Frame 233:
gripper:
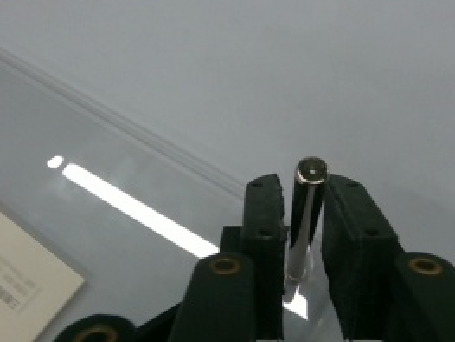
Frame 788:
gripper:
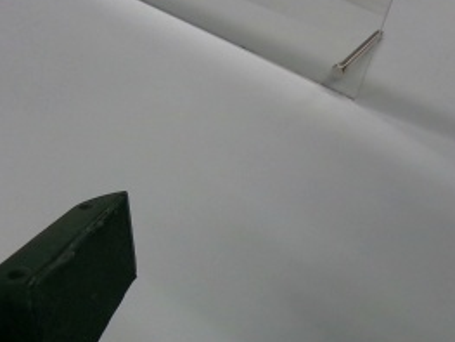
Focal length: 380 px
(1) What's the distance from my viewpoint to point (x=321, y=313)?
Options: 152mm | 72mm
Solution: 152mm
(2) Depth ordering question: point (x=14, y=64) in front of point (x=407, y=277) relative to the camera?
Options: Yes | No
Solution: No
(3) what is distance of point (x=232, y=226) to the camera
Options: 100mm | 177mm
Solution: 177mm
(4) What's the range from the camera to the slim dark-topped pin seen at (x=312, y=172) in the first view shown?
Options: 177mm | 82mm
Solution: 82mm
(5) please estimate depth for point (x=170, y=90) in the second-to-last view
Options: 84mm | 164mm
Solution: 164mm
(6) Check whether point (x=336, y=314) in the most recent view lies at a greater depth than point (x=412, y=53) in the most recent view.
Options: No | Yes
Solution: No
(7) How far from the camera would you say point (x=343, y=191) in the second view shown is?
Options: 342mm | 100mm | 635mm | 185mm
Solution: 185mm
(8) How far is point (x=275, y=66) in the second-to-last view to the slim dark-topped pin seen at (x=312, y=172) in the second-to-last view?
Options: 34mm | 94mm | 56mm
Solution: 94mm
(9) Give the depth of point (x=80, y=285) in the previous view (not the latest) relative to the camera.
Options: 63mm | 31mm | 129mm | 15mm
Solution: 129mm
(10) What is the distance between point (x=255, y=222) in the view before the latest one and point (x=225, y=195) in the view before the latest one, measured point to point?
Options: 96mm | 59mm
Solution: 59mm
